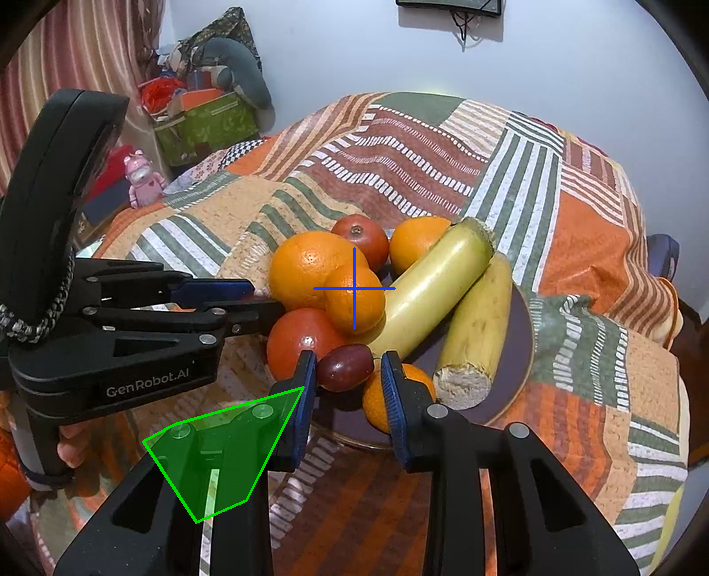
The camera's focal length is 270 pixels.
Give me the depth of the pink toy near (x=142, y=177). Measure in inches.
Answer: around 24.4 inches
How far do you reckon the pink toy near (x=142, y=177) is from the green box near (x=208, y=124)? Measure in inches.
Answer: around 24.1 inches
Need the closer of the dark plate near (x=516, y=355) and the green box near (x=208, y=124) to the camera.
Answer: the dark plate
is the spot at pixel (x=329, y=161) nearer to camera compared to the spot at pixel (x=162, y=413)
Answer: no
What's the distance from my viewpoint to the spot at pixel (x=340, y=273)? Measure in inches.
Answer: around 5.2 inches
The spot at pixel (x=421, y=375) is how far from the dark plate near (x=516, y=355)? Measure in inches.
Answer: around 2.8 inches
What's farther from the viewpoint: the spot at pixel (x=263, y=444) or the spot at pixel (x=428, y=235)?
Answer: the spot at pixel (x=428, y=235)
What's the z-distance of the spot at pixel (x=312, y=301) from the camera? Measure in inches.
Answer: around 6.0 inches
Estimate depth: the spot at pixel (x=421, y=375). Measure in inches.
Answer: around 5.0 inches
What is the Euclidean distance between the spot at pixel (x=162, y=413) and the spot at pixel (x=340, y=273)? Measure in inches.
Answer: around 6.2 inches
